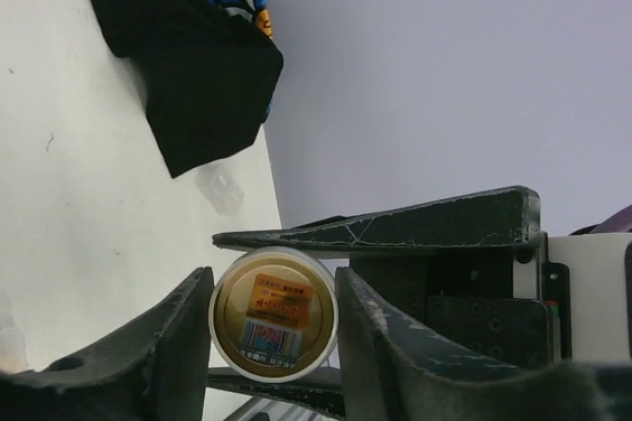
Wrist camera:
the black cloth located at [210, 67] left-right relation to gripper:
left
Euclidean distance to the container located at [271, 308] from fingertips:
0.02 m
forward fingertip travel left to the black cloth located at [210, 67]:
0.34 m
